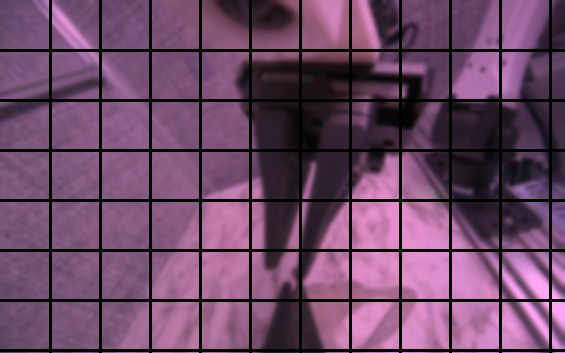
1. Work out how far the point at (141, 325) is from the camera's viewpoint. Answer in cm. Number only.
45.0
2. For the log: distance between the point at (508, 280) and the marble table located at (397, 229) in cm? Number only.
13.9
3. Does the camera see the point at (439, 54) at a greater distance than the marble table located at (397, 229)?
Yes
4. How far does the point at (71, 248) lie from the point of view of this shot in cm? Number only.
44.3
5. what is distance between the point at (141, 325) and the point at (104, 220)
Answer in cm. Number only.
26.1
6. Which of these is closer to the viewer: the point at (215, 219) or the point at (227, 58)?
point at (227, 58)
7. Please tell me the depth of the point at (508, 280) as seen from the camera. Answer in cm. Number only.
24.4
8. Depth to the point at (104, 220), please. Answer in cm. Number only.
51.0
